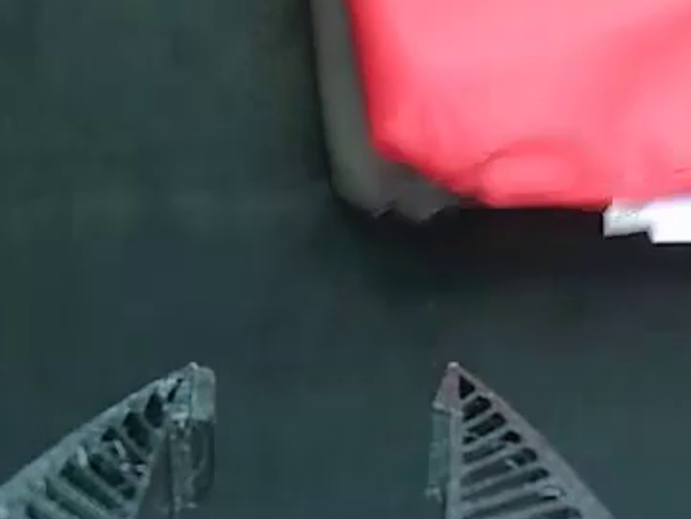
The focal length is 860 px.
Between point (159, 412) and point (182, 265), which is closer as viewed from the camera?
point (159, 412)

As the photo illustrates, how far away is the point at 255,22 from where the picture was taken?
0.949 ft

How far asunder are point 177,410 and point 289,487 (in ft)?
0.549

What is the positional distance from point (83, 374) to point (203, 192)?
71 millimetres

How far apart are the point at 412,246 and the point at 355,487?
0.082 meters

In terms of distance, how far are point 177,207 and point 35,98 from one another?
5.9 cm

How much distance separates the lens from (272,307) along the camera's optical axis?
0.283 meters

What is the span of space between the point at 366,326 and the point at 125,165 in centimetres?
9.6

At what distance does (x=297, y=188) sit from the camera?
28.7 cm

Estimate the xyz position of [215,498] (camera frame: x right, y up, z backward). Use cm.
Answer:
(-4.2, -7.8, -27.6)

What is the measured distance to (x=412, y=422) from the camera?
0.287 meters

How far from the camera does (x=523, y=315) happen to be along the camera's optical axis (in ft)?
0.969

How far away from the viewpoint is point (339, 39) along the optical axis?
26.9cm

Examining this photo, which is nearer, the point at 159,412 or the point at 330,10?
the point at 159,412

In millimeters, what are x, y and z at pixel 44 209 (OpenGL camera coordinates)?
(-98, 16, -274)

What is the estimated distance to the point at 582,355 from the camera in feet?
0.975

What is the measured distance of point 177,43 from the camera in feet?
0.935

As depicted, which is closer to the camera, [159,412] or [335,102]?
[159,412]

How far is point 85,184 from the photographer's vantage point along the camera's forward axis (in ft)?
0.909

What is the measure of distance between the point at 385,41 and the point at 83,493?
0.174 meters

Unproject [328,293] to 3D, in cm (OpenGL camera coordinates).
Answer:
(-0.6, -1.1, -28.7)
